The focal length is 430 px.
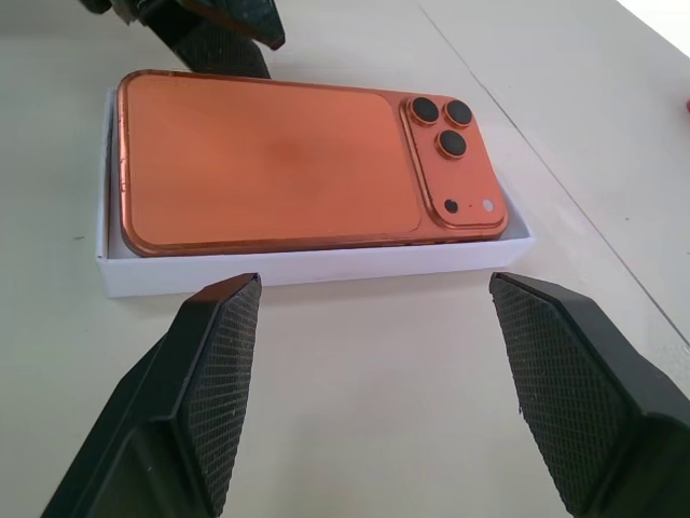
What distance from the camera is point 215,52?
0.588 ft

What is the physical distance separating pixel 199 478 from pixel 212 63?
170 millimetres

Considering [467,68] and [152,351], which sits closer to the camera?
[152,351]

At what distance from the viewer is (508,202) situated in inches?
8.41

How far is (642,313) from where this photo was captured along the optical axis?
0.228 metres

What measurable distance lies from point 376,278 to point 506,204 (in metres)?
0.079

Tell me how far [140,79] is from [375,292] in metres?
0.128

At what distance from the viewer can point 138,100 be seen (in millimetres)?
159

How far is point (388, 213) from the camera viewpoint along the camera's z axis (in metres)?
0.177

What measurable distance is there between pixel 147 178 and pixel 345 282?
89 millimetres

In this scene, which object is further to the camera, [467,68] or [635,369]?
[467,68]

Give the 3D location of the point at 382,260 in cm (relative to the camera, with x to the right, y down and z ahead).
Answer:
(1.8, 0.1, 17.7)

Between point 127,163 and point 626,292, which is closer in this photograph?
point 127,163

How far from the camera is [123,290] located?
0.149 meters

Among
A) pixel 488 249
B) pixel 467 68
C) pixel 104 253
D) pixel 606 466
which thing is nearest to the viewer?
pixel 606 466

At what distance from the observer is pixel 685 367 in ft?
0.694

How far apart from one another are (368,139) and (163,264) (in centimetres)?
10.3

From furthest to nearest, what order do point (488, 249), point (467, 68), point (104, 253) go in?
1. point (467, 68)
2. point (488, 249)
3. point (104, 253)

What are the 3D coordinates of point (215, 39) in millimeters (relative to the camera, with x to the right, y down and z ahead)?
(-52, -92, 176)

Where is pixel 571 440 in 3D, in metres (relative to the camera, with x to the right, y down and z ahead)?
(0.037, 0.029, 0.068)

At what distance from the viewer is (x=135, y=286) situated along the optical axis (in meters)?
0.148

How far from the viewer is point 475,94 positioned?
0.314 meters

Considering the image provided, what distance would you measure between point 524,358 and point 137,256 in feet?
0.398
